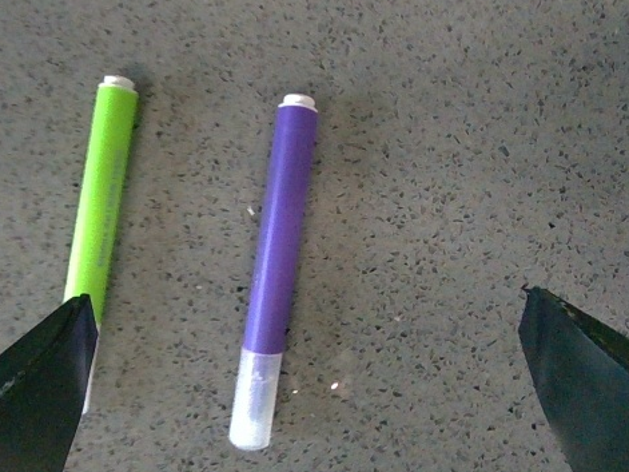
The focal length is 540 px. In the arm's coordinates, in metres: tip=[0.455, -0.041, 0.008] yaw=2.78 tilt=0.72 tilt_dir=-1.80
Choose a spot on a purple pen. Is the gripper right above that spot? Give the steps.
Purple pen: pixel (265, 342)
Where the gripper would land: (298, 308)
Gap right in the image ≈ -0.012 m
Gap up in the image ≈ -0.012 m
Image right, in the arm's axes = (cos(yaw), sin(yaw)) = (cos(2.78), sin(2.78)) = (-0.935, 0.354)
Image up, in the arm's axes = (-sin(yaw), cos(yaw)) = (-0.354, -0.935)
Move = gap right × image right + gap up × image up = -0.012 × (-0.935, 0.354) + (-0.012) × (-0.354, -0.935) = (0.015, 0.007) m
Goal = tip + move = (0.455, -0.041) + (0.015, 0.007) = (0.470, -0.034) m
Length of the move = √(0.015² + 0.007²) = 0.017 m
Lined up (within 0.02 m)? 0.017 < 0.02, so yes
